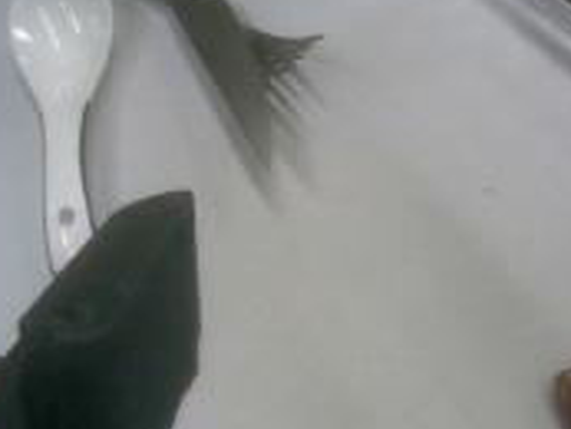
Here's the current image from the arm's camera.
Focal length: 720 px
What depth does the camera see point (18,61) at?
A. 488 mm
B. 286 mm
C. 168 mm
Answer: B
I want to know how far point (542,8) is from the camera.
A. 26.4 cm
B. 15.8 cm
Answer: A
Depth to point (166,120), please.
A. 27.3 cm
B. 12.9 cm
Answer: A
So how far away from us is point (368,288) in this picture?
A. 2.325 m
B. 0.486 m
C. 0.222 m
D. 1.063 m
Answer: C
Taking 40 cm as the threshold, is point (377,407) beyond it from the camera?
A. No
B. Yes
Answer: A
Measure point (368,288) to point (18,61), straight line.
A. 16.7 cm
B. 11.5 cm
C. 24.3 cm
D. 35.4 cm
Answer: A
